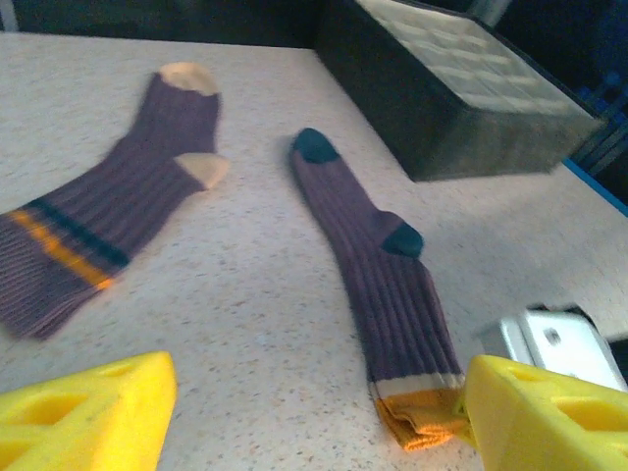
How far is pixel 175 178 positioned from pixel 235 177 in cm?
6.2

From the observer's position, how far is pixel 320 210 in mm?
374

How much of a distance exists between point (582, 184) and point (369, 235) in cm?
48.3

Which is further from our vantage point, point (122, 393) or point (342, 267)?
point (342, 267)

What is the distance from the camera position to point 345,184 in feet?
1.324

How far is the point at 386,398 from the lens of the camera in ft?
0.882

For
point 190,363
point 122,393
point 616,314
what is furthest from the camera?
point 616,314

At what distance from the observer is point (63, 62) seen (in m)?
0.400

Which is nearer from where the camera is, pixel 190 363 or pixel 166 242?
pixel 190 363

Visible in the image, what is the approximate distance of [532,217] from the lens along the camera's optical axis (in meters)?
0.510

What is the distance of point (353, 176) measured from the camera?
416mm

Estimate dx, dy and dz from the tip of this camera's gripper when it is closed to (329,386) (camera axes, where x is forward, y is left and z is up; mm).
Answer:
(174, -9, -72)

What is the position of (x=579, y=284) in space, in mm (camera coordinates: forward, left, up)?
(447, -314, -58)

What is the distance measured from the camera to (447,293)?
0.364 meters

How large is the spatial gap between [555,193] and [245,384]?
55.4cm

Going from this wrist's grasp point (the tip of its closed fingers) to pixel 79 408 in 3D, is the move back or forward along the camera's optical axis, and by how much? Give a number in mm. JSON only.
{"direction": "back", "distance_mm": 28}

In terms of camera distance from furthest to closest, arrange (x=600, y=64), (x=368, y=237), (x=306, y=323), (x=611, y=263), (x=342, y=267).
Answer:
(x=600, y=64) > (x=611, y=263) > (x=368, y=237) > (x=342, y=267) > (x=306, y=323)

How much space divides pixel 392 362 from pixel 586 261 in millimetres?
355

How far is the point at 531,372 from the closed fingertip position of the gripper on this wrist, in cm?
4.7

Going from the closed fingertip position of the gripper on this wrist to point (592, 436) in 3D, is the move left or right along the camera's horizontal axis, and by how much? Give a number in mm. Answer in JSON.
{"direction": "right", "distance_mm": 41}

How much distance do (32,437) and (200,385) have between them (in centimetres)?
19.5

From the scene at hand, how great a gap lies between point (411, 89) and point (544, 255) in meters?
0.256

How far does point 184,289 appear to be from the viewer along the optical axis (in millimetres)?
279

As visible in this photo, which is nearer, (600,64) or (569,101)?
(569,101)

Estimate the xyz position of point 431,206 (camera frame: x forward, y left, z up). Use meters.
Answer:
(0.449, -0.138, 0.033)

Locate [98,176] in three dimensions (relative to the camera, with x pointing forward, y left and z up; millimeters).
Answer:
(302, 172, 47)

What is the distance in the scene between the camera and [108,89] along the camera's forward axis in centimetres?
39.4
